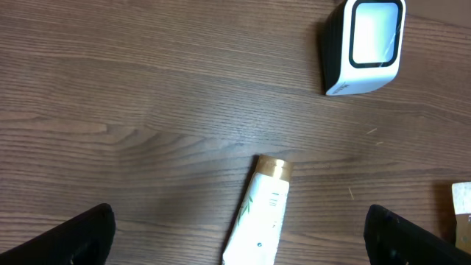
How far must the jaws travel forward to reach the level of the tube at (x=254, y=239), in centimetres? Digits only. 14.0
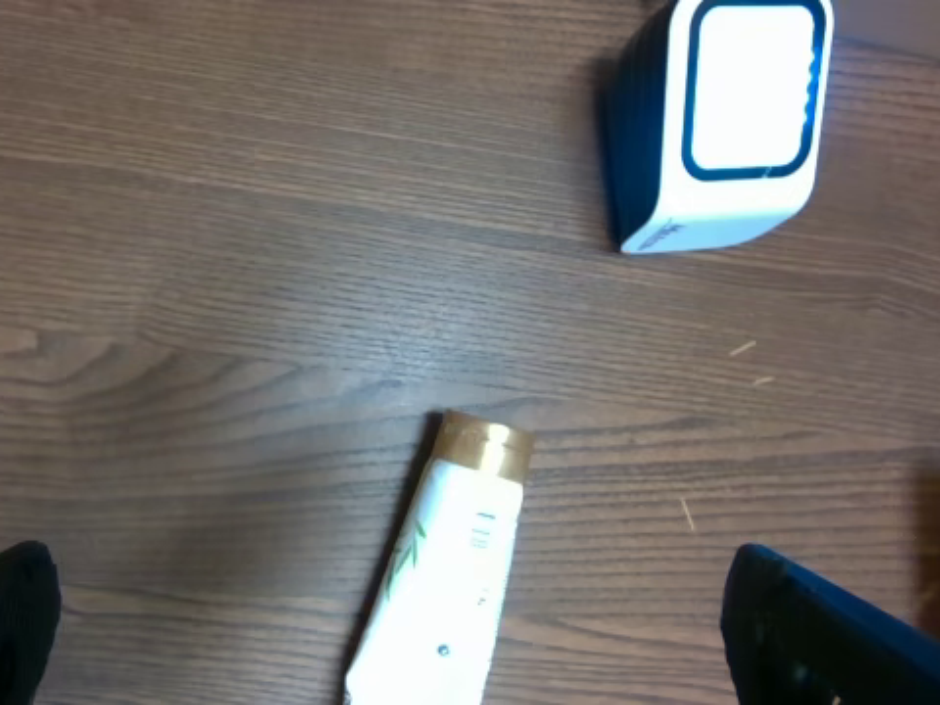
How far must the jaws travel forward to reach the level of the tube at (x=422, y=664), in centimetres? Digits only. 13.3
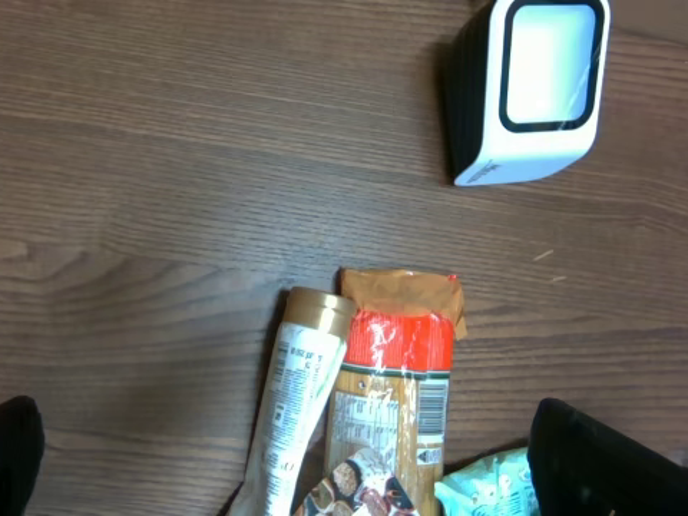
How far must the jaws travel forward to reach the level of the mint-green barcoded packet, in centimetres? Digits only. 16.0
